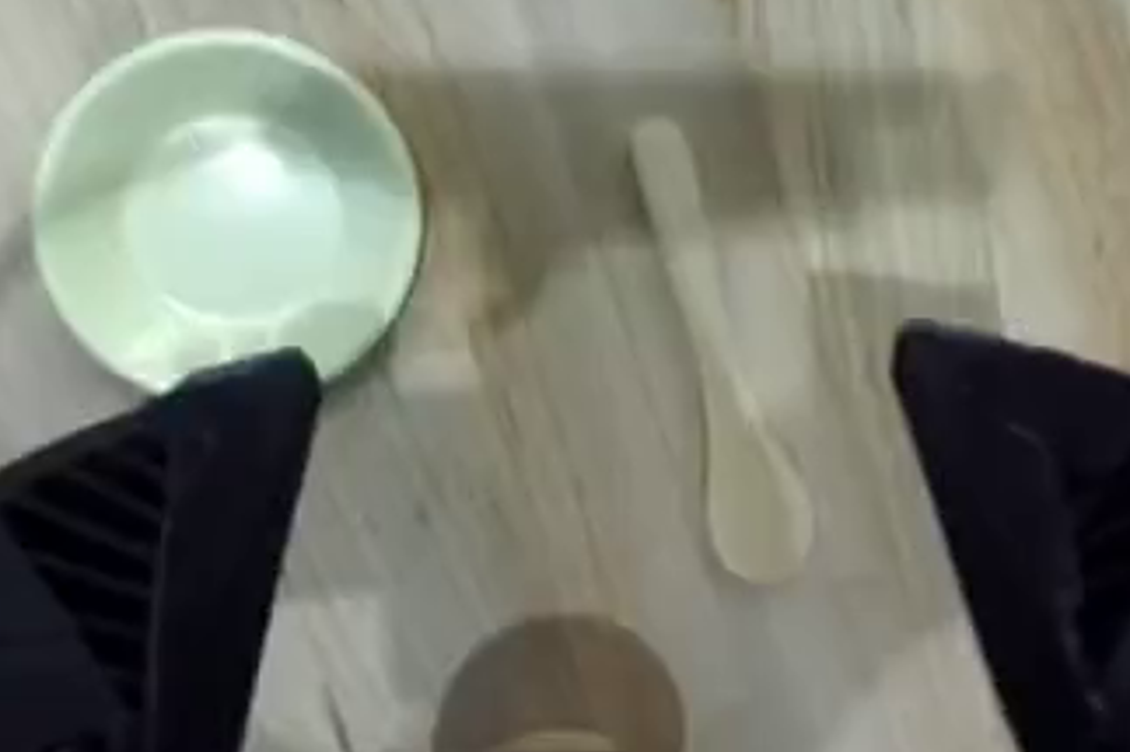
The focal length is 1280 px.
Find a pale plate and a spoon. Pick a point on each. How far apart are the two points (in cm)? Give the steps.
Pale plate: pixel (225, 215), depth ≈ 27.6 cm
Spoon: pixel (718, 389), depth ≈ 29.8 cm
Offset in the image plane ≈ 11.6 cm
Depth offset = 29.8 - 27.6 = 2.2 cm
Straight-line distance = sqrt(offset in the image plane^2 + depth offset^2) = sqrt(11.6^2 + 2.2^2) = 11.8 cm
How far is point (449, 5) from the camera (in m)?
0.282
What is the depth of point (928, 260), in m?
0.302
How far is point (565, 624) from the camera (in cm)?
30.0
